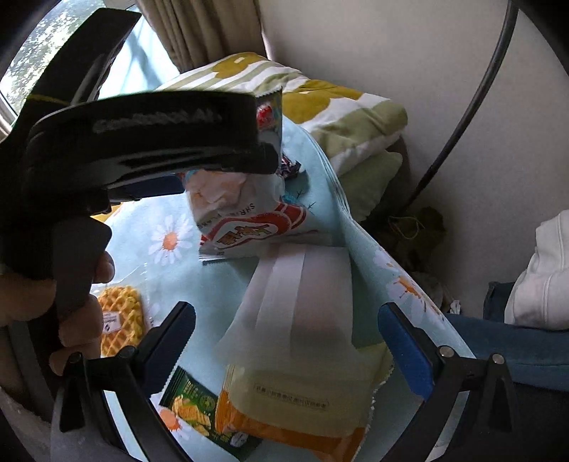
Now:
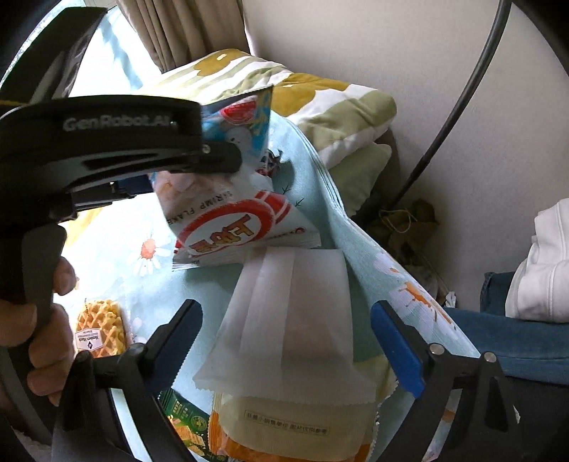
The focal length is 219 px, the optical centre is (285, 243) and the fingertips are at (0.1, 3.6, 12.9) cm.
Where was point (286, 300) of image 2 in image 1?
[297, 288]
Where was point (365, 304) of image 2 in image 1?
[366, 295]
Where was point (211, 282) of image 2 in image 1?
[230, 272]
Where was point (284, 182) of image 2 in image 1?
[298, 186]
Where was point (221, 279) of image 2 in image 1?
[239, 270]
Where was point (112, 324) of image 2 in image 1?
[131, 308]
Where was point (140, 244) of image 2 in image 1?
[162, 236]
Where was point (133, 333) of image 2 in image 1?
[151, 317]
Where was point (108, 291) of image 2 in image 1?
[129, 278]
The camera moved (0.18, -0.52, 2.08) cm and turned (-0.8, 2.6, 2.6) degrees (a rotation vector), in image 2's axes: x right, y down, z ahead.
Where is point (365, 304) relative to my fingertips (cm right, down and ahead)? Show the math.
Match in image 1: (366, 295)
Lens distortion: too large to triangulate
Estimated depth ≈ 12.6 cm
Right of the camera ≈ 4.9 cm
Down from the camera ≈ 3.8 cm
From the fingertips = (right, down, depth) - fingertips = (4.9, 3.8, 12.6) - (0.1, 3.6, 12.9) = (4.8, 0.2, -0.3) cm
Between the fingers? maybe
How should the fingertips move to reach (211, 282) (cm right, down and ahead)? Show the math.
Match in image 1: (230, 272)
Lens distortion: small
Without the rotation = (230, 272) rotated by (0.8, -2.6, -2.6) degrees = (221, 272)
Shift in x = 221 - 211 = 10 px
Pixels from centre = 221 - 285 = -64 px
Depth = (focal length · move right - pixels from centre · move ahead) / shift = (219 · 0.18 - (-64) · 2.08) / 10 = (39.42 - (-133.12)) / 10 = 172.54 / 10 = 17.3 cm
Right of the camera ≈ -6.1 cm
Down from the camera ≈ 3.2 cm
From the fingertips = (right, down, depth) - fingertips = (-6.1, 3.2, 17.3) - (0.1, 3.6, 12.9) = (-6.2, -0.4, 4.4) cm
Between the fingers? no
